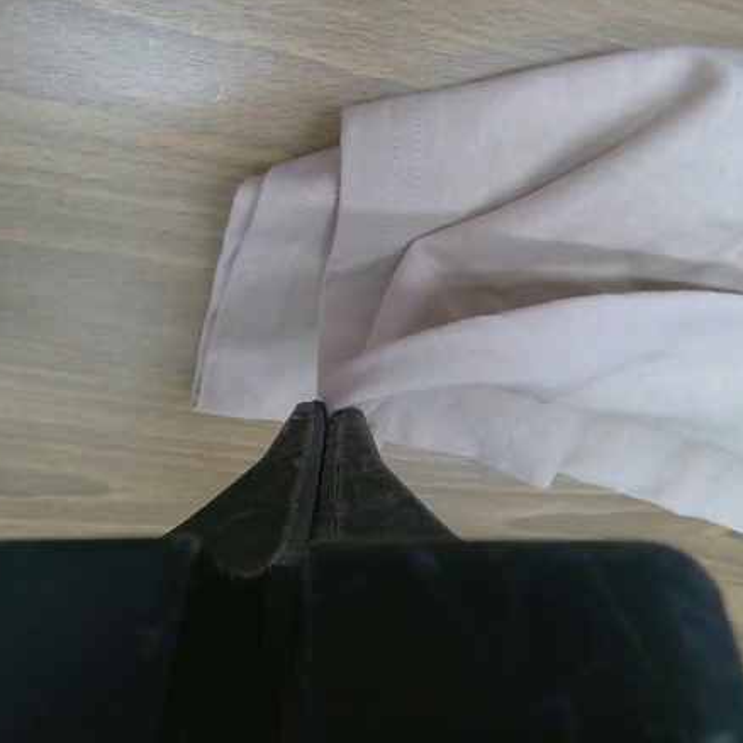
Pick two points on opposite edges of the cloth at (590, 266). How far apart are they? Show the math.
Real size ≈ 14.9 cm
Opposite edges: (542, 486), (638, 51)
Apparent size = √((638 - 542)² + (486 - 51)²) = 445 px
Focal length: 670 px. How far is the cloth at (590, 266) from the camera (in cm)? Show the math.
Depth = focal length · real size / apparent size = 670 · 14.9 / 445 = 22.4 cm
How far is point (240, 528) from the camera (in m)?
0.080
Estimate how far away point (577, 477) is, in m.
0.249
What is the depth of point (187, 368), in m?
0.216
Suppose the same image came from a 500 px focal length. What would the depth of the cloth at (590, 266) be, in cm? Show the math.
Depth = focal length · real size / apparent size = 500 · 14.9 / 445 = 16.7 cm
